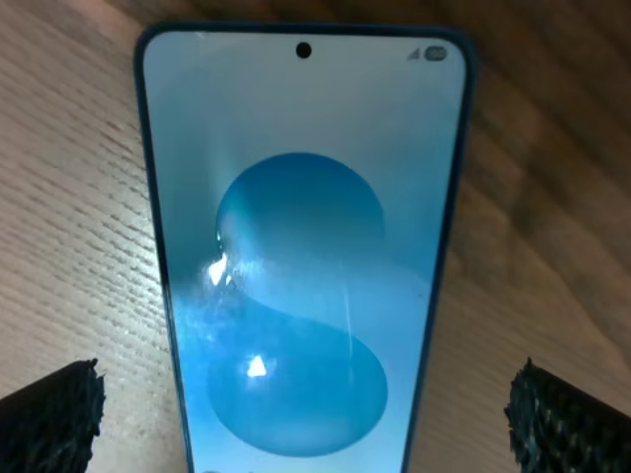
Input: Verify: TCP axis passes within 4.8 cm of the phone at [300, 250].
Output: Yep
